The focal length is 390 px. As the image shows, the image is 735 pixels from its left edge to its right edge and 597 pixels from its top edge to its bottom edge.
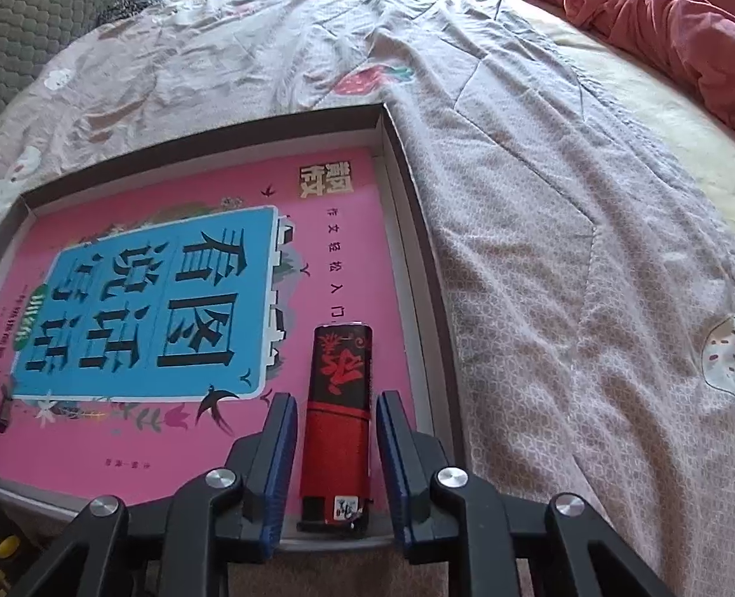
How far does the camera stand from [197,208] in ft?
0.718

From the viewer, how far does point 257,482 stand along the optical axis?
0.072m

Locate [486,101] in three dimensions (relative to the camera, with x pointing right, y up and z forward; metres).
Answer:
(0.101, 0.161, 0.283)

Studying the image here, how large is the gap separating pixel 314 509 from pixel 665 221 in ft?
0.840

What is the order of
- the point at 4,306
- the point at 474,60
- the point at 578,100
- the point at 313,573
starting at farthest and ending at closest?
the point at 474,60 → the point at 578,100 → the point at 4,306 → the point at 313,573

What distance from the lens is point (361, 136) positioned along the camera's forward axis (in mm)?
233

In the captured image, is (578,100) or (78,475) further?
(578,100)

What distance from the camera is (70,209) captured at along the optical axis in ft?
0.774

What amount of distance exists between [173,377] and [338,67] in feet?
1.066

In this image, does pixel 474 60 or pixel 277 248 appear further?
pixel 474 60

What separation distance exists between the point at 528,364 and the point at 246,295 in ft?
0.419

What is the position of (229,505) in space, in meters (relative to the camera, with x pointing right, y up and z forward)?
(-0.027, -0.042, 0.067)

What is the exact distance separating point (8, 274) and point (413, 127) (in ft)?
1.070

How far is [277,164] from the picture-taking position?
23.6 centimetres

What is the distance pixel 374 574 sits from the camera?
110mm

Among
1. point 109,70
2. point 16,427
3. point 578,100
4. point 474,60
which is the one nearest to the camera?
point 16,427

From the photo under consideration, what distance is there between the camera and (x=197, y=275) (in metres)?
0.186

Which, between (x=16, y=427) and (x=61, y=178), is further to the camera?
(x=61, y=178)

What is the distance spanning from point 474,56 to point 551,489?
40.1 cm

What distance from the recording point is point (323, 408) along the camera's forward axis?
13.1 cm

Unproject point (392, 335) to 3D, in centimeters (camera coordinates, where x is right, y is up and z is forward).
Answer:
(1.0, -1.5, 15.9)

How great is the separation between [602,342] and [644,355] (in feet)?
0.077

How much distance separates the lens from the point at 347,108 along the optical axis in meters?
0.221
